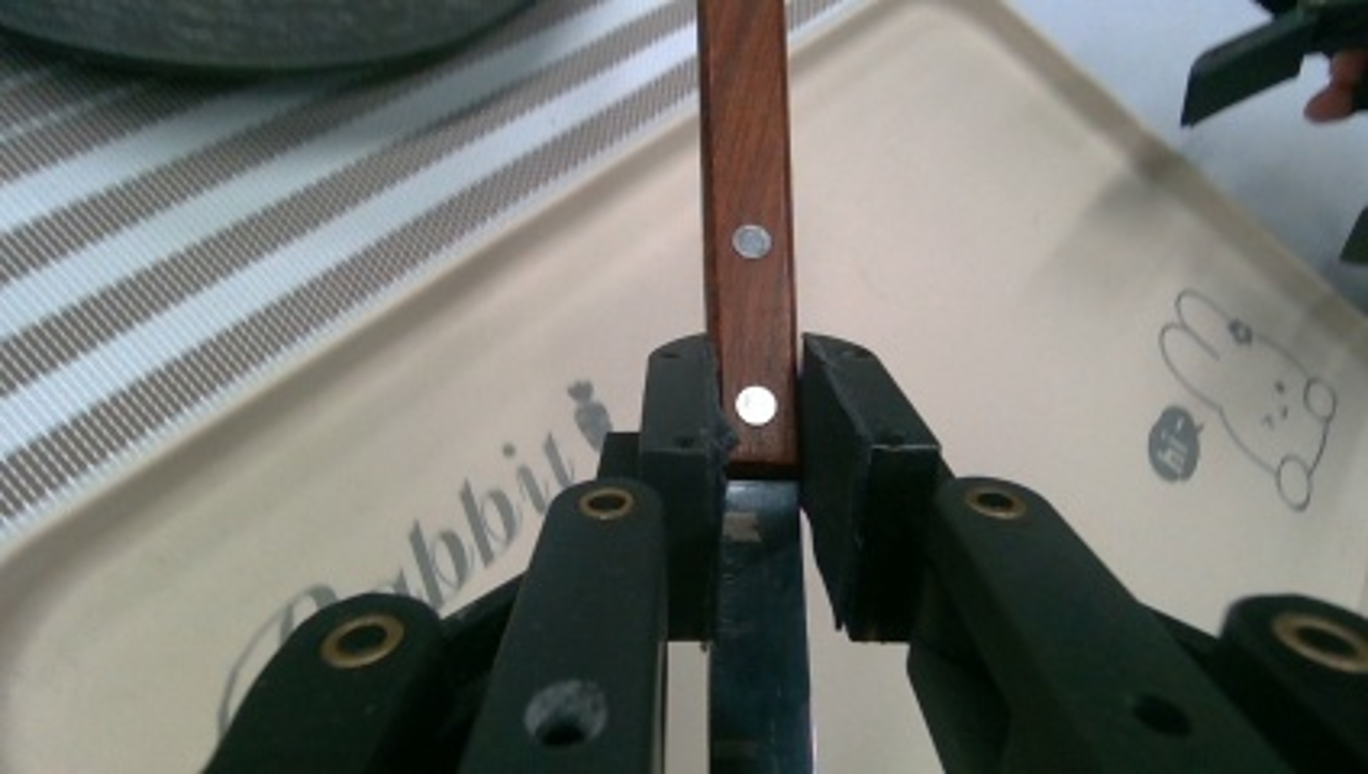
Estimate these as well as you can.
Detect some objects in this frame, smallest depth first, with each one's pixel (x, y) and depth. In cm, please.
striped cloth: [169, 249]; 16.0 cm
beige tray: [1072, 311]; 23.9 cm

